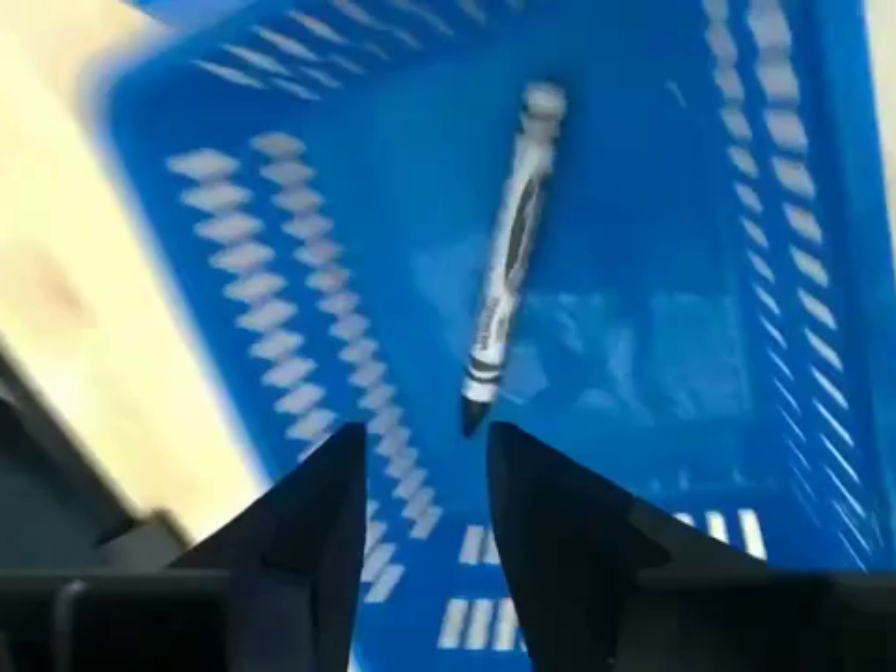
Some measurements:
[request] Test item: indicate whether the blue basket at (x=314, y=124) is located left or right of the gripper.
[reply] left
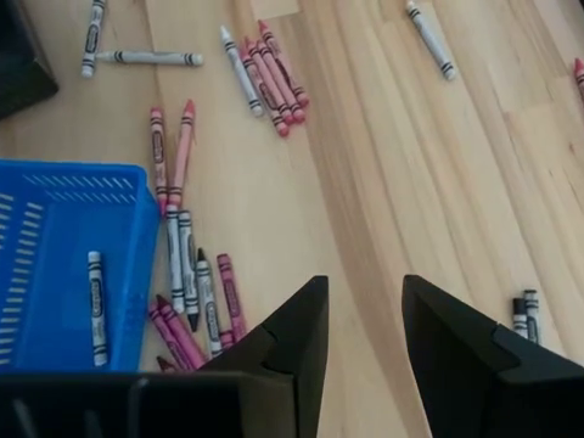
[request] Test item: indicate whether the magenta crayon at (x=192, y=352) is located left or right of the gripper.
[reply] left
